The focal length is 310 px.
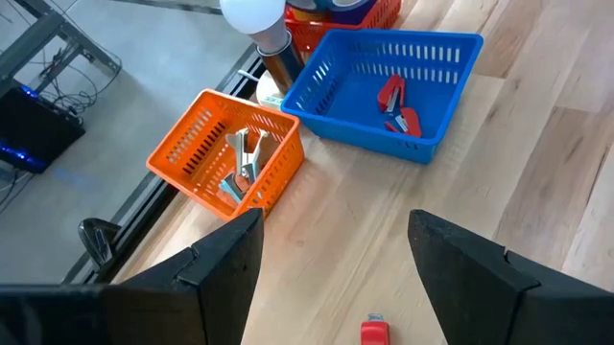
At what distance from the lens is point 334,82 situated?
1.141 feet

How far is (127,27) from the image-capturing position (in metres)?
2.948

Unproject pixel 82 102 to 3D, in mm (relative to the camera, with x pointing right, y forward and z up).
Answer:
(-1812, 2451, 586)

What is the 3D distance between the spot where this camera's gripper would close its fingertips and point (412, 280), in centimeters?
16.0

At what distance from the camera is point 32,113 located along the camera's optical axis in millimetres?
2065

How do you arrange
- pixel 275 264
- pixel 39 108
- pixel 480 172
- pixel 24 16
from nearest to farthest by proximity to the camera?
pixel 480 172 < pixel 275 264 < pixel 39 108 < pixel 24 16

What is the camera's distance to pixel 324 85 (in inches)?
13.28

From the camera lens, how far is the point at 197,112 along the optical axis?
36.5 centimetres

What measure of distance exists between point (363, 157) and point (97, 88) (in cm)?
299.6

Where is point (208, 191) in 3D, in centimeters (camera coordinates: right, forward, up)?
(-11.6, 35.7, -1.8)

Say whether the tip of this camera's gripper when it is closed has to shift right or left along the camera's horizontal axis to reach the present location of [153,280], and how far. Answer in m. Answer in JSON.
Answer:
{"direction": "left", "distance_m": 0.040}

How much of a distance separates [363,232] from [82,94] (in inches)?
117.25

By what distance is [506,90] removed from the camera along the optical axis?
0.285 metres

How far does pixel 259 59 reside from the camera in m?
0.417

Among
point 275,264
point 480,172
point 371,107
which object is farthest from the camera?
point 371,107

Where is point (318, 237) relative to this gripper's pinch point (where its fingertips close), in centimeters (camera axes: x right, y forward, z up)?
(-0.1, 17.7, -3.8)

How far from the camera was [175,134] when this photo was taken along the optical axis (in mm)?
354

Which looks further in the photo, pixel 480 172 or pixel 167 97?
pixel 167 97

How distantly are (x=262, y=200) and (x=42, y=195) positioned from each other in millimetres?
2588

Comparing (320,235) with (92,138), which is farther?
(92,138)

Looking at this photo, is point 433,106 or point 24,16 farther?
point 24,16

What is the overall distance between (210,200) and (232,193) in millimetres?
25

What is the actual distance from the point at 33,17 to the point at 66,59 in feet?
1.212

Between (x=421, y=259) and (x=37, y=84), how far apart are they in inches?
122.93

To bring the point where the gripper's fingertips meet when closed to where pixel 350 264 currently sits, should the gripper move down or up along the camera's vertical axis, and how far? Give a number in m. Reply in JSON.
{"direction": "down", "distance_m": 0.057}

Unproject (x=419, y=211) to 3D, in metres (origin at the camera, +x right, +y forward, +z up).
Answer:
(0.037, 0.104, -0.012)

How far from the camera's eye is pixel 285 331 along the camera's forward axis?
25.7 cm
